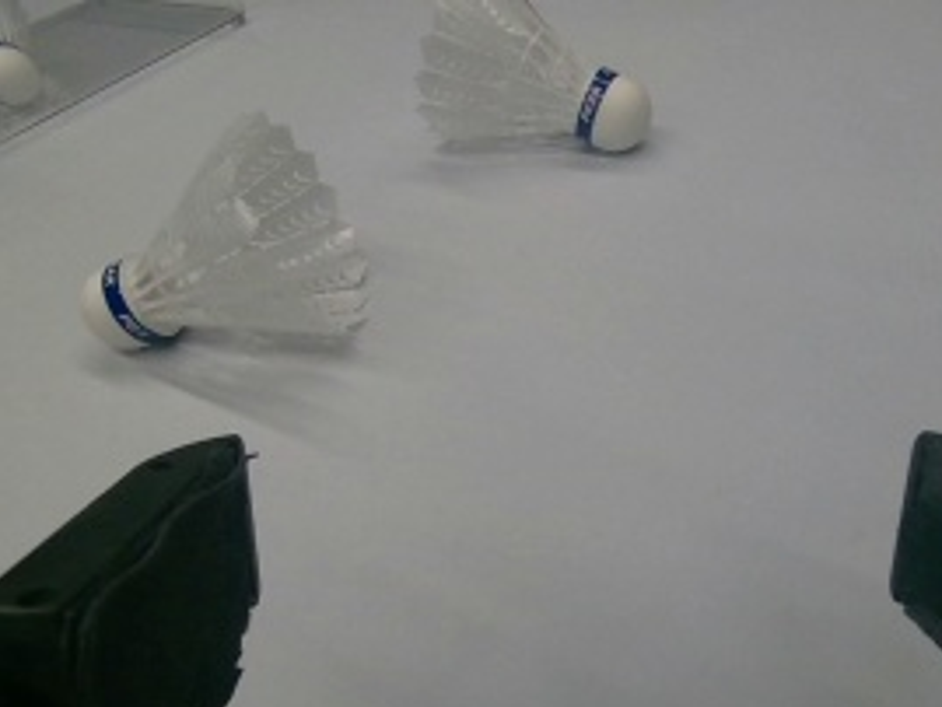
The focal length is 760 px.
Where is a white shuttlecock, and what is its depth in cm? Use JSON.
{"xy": [509, 89], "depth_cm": 27.3}
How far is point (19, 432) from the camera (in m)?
0.215
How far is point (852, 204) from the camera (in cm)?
24.5
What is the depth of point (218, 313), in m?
0.213
